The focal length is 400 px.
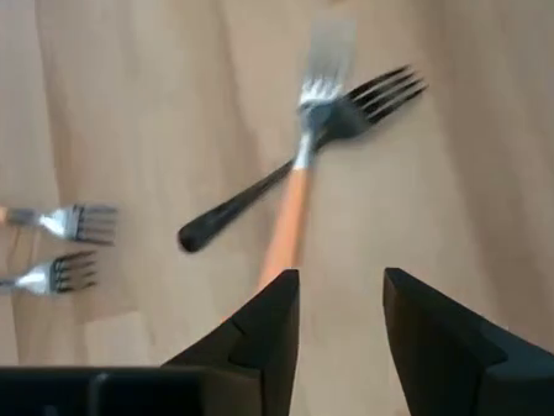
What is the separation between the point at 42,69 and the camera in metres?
0.296

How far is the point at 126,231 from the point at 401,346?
8.29 inches

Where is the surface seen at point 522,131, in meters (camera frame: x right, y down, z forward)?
(0.134, -0.042, 0.209)

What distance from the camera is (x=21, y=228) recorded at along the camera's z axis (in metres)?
0.282

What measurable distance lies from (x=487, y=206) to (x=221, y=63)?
0.183 metres

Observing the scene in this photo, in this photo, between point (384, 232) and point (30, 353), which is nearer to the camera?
point (384, 232)

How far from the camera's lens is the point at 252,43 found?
0.257 metres

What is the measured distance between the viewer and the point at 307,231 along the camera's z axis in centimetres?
23.1

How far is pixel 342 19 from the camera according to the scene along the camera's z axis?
0.244 meters

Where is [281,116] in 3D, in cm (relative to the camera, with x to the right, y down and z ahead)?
(0.4, -5.5, 24.5)

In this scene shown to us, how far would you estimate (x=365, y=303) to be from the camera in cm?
21.8

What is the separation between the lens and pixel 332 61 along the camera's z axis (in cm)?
24.2

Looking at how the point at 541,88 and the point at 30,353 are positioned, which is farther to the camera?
the point at 30,353

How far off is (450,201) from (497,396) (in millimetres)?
173

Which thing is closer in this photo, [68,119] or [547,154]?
[547,154]

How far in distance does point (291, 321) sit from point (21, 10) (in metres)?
0.336

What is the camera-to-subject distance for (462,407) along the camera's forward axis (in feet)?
0.214

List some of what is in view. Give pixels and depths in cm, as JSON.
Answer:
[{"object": "black fork", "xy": [216, 220], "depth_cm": 24.6}, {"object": "orange-handled fork", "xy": [291, 219], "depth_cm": 23.4}]
